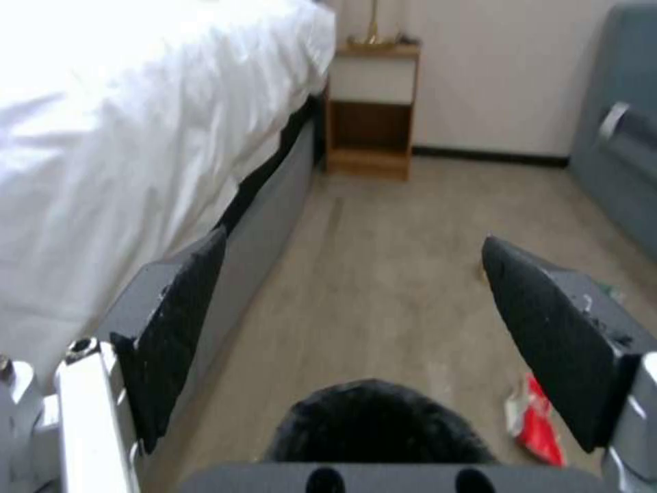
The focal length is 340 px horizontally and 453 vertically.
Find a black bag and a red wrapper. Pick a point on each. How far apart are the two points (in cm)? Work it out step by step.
Black bag: pixel (374, 428), depth ~ 39.2 cm
Red wrapper: pixel (536, 424), depth ~ 64.2 cm
Gap across the image ~ 36.2 cm
Depth gap = 64.2 - 39.2 = 25.0 cm
Distance = sqrt(gap across the image**2 + depth gap**2) = sqrt(36.2**2 + 25.0**2) = 44.0 cm
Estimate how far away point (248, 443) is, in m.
0.65
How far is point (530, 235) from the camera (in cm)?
123.9
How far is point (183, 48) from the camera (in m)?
0.53
